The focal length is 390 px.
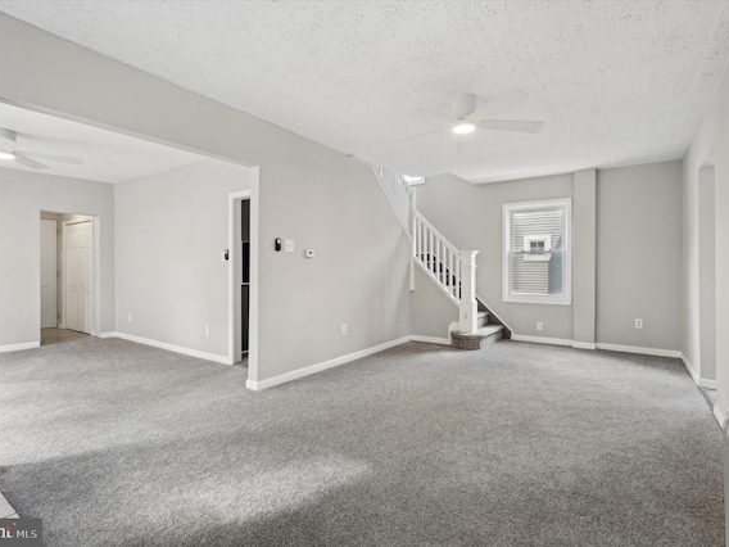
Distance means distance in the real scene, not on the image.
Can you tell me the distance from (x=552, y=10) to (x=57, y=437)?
4.18 meters

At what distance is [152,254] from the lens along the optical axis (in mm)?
5994

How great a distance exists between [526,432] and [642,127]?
10.9 ft

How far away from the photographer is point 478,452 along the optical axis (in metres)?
2.51

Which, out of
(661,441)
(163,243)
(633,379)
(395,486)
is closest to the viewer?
(395,486)

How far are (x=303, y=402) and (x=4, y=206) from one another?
558cm

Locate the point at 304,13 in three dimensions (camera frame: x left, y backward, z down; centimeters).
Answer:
(34, -224, -149)

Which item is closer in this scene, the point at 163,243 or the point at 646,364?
the point at 646,364

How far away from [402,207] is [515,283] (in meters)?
2.28

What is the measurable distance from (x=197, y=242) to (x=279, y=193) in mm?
1942

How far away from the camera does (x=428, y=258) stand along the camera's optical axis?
675 centimetres

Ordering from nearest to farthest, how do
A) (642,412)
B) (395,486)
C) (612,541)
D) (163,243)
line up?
(612,541)
(395,486)
(642,412)
(163,243)

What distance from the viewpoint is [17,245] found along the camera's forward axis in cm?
576

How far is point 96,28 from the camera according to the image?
2.39 meters

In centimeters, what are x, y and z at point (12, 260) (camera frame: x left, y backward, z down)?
(515, -573, -20)

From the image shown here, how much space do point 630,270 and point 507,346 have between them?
2.00 m

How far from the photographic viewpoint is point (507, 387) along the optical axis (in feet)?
12.8

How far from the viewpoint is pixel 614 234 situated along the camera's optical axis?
5.65 meters

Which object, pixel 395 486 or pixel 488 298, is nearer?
pixel 395 486

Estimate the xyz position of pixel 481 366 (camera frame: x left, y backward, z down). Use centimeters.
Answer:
(-141, -469, 112)

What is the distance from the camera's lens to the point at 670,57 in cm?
268

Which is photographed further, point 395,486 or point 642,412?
point 642,412

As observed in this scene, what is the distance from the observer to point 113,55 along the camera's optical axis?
2.68 meters
